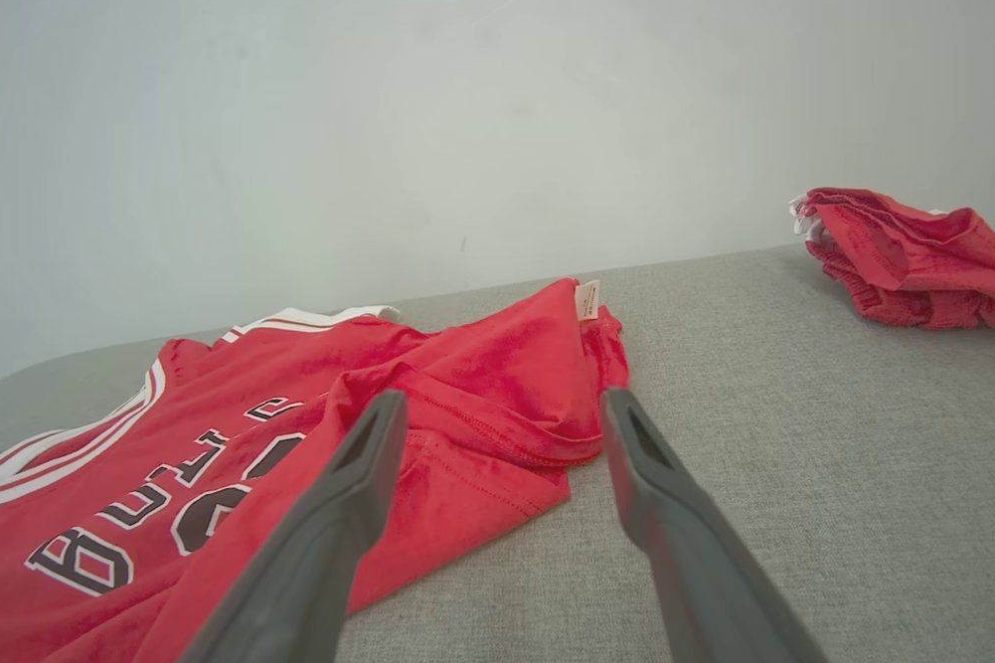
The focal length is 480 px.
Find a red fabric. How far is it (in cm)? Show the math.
Position in the image: (932, 272)
Edge pixels: (968, 327), (987, 225)
Apparent size = sqrt((987 - 968)**2 + (327 - 225)**2) = 104 px
Real size ~ 5.6 cm
Distance = focal length * real size / apparent size = 480 * 5.6 / 104 = 25.8 cm
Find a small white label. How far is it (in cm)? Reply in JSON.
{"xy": [587, 300], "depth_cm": 29.5}
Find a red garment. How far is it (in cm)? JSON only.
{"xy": [58, 583], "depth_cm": 21.5}
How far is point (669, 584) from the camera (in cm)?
7.4
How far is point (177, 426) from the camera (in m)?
0.313
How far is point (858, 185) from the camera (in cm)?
52.8
